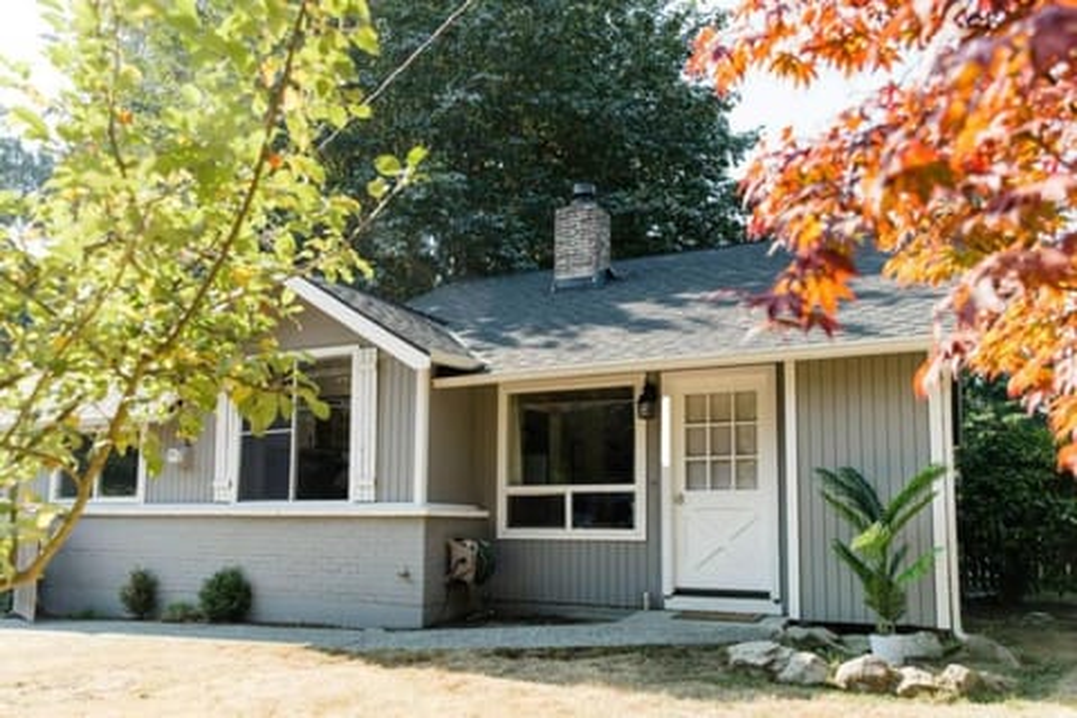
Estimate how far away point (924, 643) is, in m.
6.816
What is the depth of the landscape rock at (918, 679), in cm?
566.4
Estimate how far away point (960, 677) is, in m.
5.645
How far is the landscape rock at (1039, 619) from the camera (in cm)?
944.5
